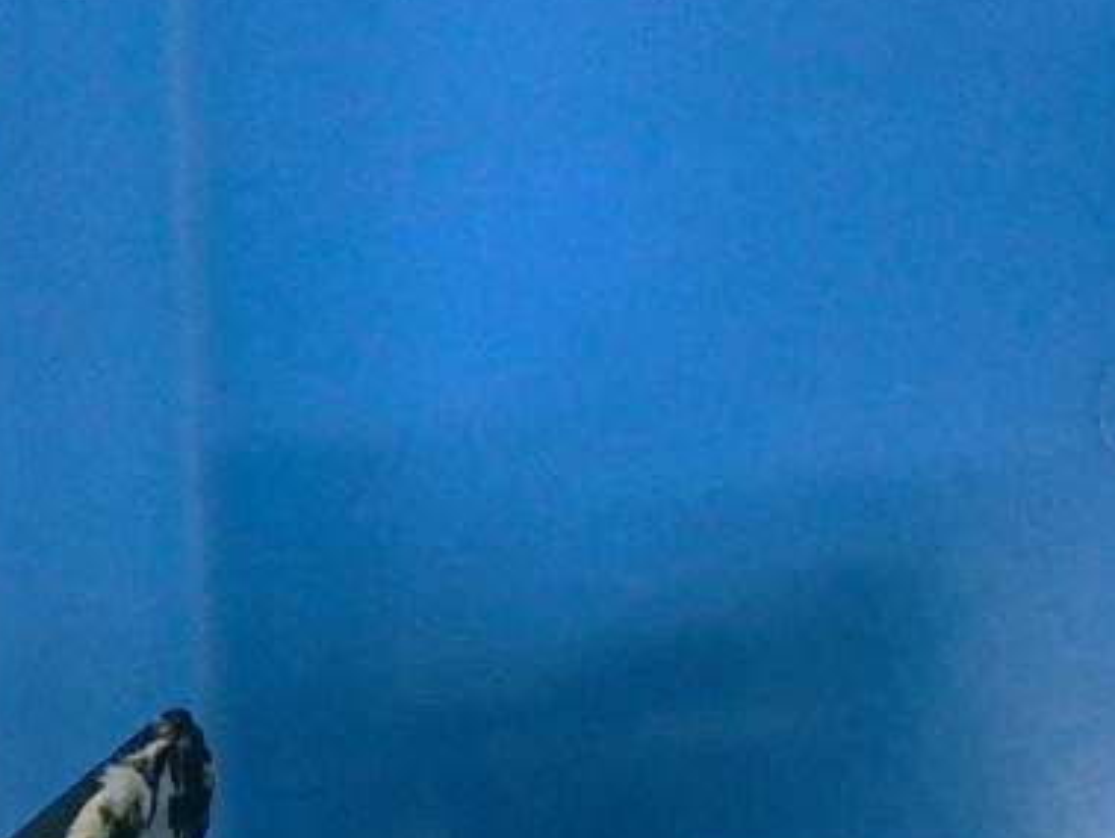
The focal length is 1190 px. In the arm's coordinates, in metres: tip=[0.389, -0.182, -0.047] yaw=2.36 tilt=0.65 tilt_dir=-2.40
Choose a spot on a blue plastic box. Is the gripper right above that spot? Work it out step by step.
Blue plastic box: at (676, 305)
Going straight down, the gripper lands at: (677, 717)
Gap right in the image: about 0.002 m
Gap up in the image: about 0.049 m
Image right, in the arm's axes = (cos(yaw), sin(yaw)) = (cos(2.36), sin(2.36)) = (-0.710, 0.704)
Image up, in the arm's axes = (-sin(yaw), cos(yaw)) = (-0.704, -0.710)
Move = gap right * image right + gap up * image up = 0.002 * (-0.710, 0.704) + 0.049 * (-0.704, -0.710) = (-0.036, -0.033) m
Target = tip + move = (0.389, -0.182) + (-0.036, -0.033) = (0.353, -0.215) m
Distance to move = sqrt((-0.036)^2 + (-0.033)^2) = 0.049 m
Lined up (within 0.02 m)? 0.049 >= 0.02, so no
